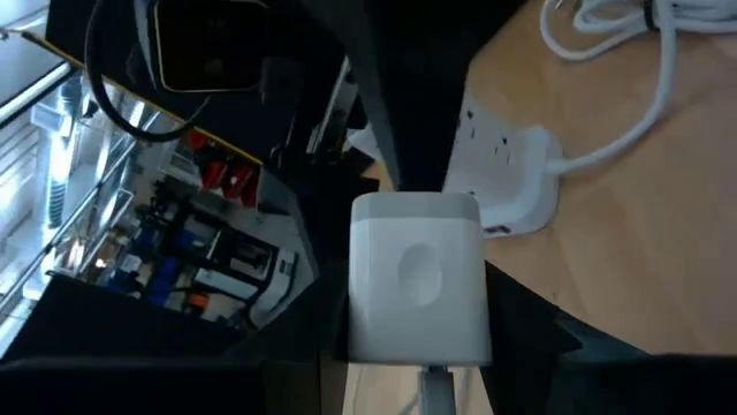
**Question:** If the photo is trimmed a little at a time from the top, which of the white adapter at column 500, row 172 or the white charger block at column 416, row 274 gets cut off first?
**Answer:** the white adapter

**Question:** Of the right or left border of the picture, which does the white adapter sit nearer to?
**Answer:** right

